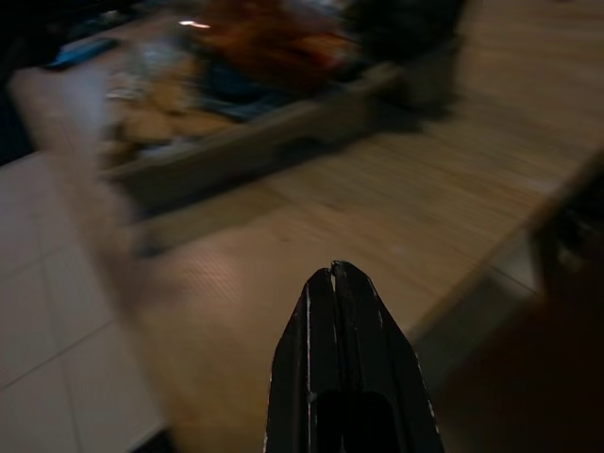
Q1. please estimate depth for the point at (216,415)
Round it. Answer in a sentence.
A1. I'd say 7 inches.

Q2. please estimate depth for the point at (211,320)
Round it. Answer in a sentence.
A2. I'd say 9 inches.

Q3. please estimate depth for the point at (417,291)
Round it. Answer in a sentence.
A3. I'd say 9 inches.

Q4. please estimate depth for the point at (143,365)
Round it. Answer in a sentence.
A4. I'd say 9 inches.

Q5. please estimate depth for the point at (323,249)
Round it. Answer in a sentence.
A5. I'd say 11 inches.

